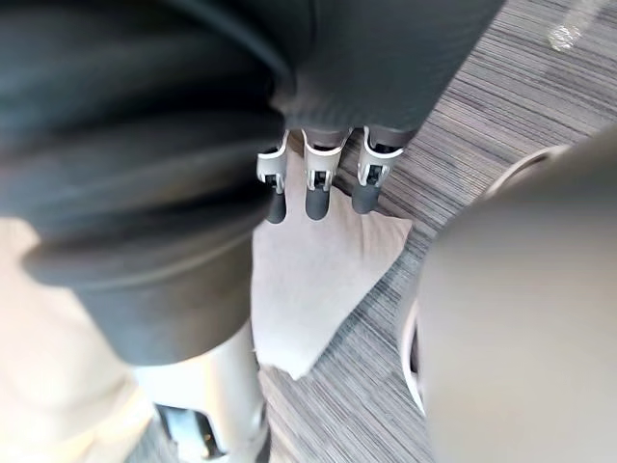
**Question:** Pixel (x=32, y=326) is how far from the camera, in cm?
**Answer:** About 40.5 cm

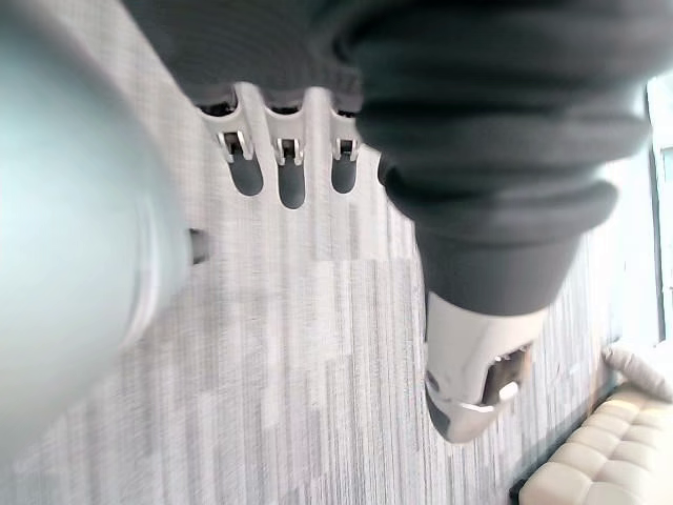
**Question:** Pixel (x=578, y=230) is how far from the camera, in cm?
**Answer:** About 6.5 cm

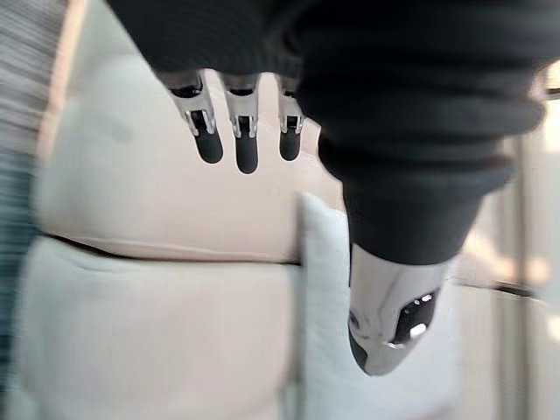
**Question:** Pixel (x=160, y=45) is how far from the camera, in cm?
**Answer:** About 7.0 cm

